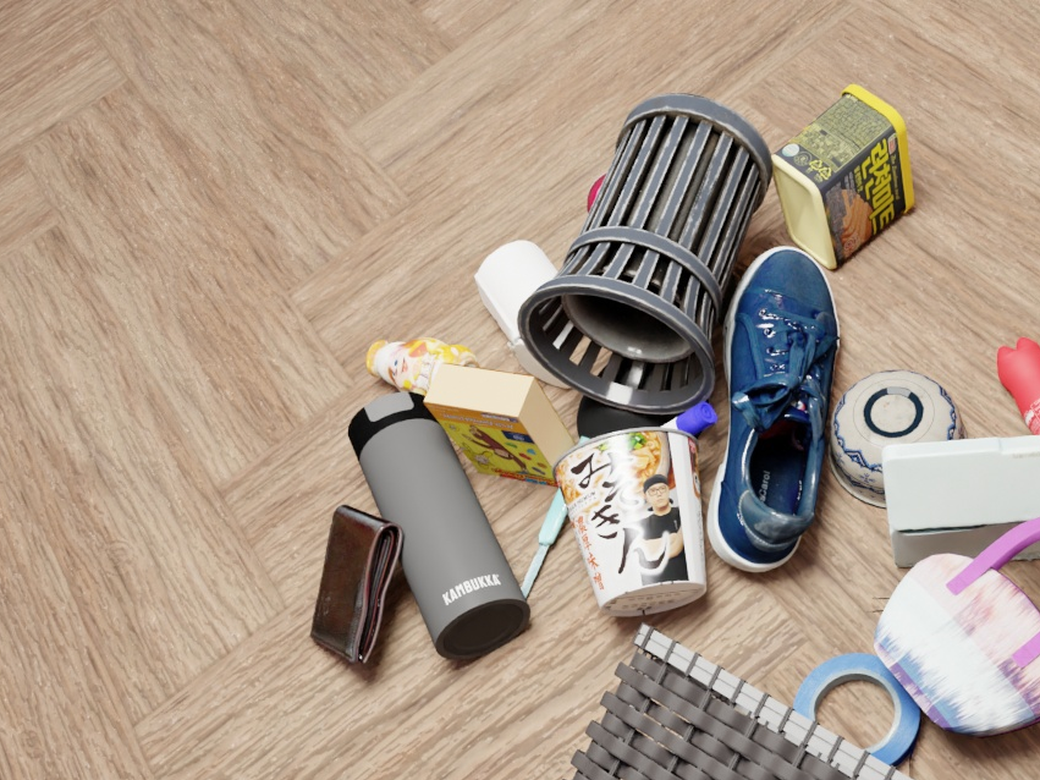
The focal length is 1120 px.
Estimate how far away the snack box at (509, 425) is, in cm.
97.1
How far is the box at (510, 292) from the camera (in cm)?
105.4
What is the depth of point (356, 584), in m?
0.932
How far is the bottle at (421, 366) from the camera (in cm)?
106.6
